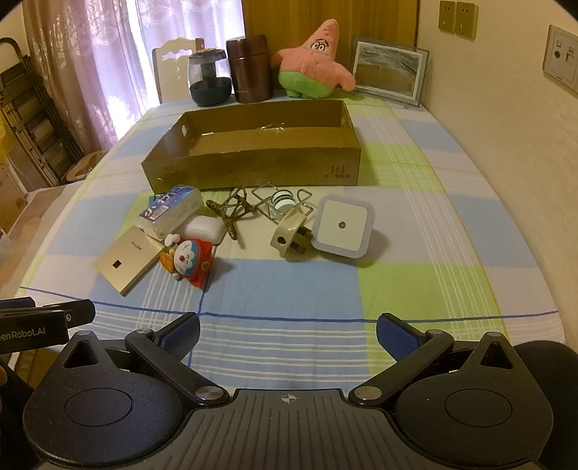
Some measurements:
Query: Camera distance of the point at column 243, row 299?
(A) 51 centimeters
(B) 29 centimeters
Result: B
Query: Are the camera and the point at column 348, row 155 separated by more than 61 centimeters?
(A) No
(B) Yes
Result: A
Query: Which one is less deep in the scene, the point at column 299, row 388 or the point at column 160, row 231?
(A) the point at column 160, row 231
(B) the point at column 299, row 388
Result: B
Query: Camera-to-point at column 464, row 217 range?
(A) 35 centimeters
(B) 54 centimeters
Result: A
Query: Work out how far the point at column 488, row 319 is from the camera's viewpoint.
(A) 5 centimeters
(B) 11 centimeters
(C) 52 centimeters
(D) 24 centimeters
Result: D
